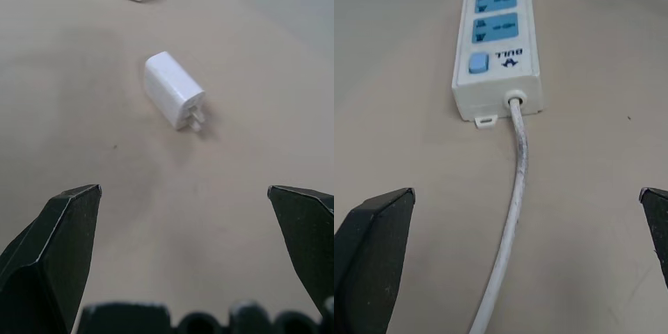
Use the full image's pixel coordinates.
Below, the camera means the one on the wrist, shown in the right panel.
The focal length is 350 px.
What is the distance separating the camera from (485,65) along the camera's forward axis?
0.703ft

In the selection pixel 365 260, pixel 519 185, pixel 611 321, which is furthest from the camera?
pixel 519 185

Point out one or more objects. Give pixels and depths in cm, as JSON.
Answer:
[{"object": "power strip", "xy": [498, 43], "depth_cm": 23.1}]

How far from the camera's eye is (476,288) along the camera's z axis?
0.548 ft

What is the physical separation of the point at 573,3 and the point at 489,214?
222 mm

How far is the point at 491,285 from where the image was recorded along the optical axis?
16.3cm

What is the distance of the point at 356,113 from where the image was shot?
276 millimetres

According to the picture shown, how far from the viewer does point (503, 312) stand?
0.160 metres

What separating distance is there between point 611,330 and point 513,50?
168 mm

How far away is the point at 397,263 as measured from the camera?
0.086 m

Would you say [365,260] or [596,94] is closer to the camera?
[365,260]

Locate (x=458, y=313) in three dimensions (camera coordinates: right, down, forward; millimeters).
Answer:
(-20, 70, 161)

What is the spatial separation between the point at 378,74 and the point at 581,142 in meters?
0.193

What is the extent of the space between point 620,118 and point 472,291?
0.461 ft

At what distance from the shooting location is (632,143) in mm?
209

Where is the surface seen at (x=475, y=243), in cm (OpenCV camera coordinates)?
(-1.4, 4.1, 18.3)

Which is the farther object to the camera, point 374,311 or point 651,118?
point 651,118

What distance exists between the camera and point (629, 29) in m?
0.275
